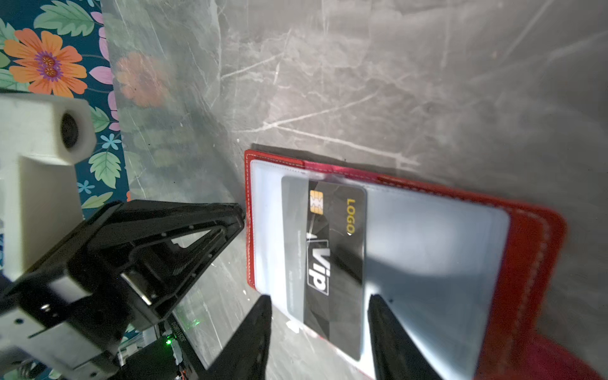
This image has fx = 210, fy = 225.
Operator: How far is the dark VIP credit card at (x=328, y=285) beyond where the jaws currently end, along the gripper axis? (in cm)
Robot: 2.2 cm
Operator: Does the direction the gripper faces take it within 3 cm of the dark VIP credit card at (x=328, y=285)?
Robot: yep
